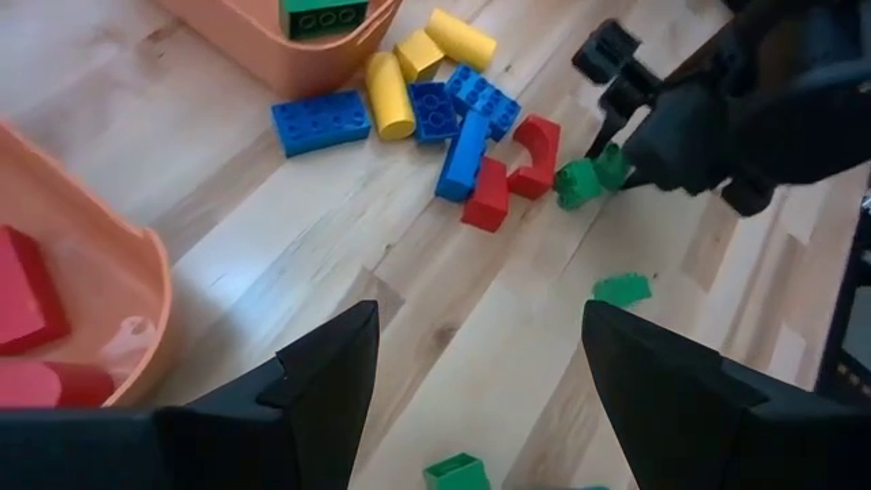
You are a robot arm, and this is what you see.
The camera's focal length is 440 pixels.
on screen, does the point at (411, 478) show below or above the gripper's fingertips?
below

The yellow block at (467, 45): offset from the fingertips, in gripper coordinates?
right: 1.2 cm, then up: 9.0 cm, then forward: 30.9 cm

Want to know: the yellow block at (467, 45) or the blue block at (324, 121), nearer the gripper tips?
the blue block

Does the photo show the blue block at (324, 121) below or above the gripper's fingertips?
above

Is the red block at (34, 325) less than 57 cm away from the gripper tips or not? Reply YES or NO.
YES

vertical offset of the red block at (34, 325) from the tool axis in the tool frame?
down: 5.7 cm

